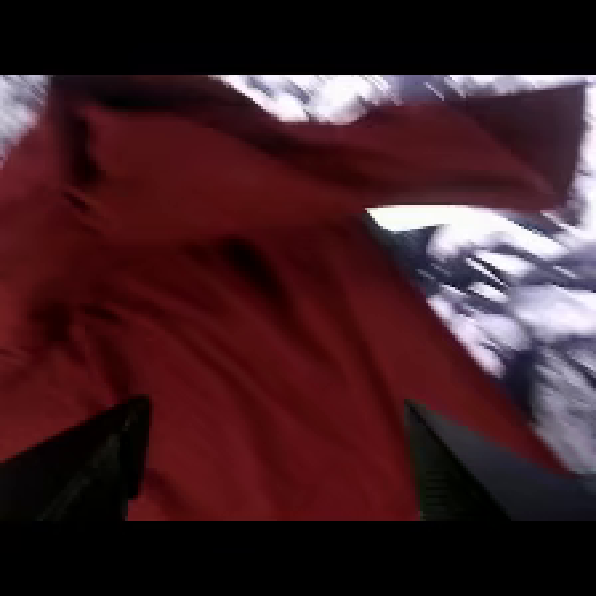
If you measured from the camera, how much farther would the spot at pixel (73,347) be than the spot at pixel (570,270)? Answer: 5.3 inches
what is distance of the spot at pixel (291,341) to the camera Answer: 13.5 inches
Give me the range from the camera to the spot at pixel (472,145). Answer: 9.9 inches
